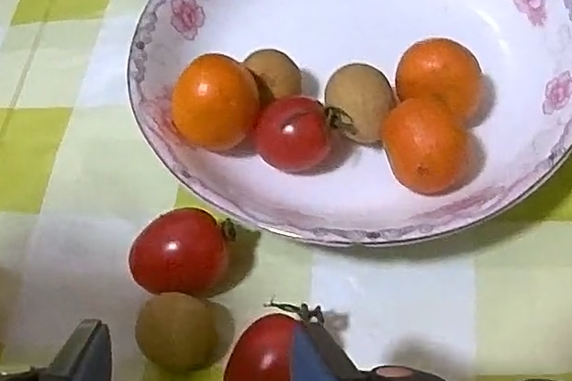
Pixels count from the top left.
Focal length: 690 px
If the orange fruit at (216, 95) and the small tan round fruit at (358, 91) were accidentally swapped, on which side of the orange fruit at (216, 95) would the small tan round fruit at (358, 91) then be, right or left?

left

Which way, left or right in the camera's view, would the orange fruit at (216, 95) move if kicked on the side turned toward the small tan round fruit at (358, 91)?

left

